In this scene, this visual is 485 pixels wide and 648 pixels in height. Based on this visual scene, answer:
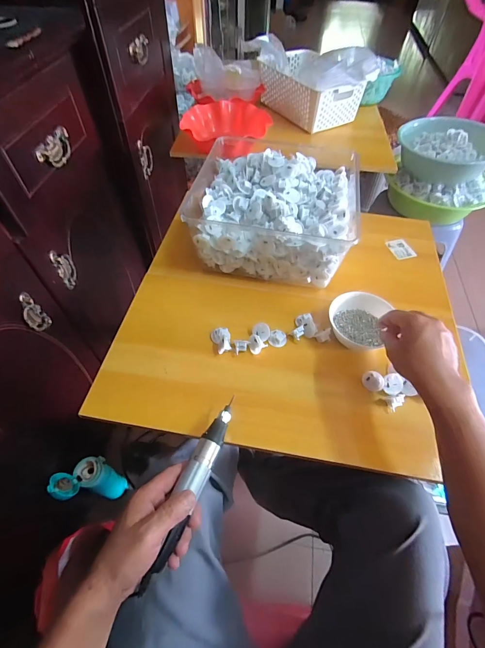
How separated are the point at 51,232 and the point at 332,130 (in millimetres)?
808

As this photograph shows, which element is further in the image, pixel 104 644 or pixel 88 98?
pixel 88 98

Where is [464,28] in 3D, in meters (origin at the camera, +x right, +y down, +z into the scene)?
(1.341, -1.777, 1.948)

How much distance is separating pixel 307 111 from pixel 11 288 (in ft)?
2.67

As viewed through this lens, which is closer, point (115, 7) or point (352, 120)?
point (115, 7)

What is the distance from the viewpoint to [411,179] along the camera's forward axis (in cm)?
98.0

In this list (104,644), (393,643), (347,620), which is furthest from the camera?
(347,620)

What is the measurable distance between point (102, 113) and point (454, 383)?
0.74m

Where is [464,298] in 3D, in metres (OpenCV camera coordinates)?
(0.860, -0.097, 1.249)

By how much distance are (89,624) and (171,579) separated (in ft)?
0.32

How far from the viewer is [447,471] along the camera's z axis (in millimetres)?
357

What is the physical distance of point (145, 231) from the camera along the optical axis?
875 millimetres

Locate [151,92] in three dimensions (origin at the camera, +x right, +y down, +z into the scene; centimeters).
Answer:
(-21.3, -54.3, 75.7)

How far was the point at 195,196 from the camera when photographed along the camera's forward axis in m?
0.61

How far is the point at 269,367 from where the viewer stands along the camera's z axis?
0.54 m

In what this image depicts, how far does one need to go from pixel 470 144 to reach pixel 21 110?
108.6cm

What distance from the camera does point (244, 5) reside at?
181.0cm

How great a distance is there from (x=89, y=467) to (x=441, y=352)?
721 mm

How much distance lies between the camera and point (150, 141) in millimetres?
785

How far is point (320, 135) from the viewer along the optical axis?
0.94m

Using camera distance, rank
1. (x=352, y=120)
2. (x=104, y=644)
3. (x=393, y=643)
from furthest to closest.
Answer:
(x=352, y=120) > (x=393, y=643) > (x=104, y=644)

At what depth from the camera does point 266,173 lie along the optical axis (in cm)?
63.4

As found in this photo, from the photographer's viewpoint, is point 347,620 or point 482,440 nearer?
point 482,440
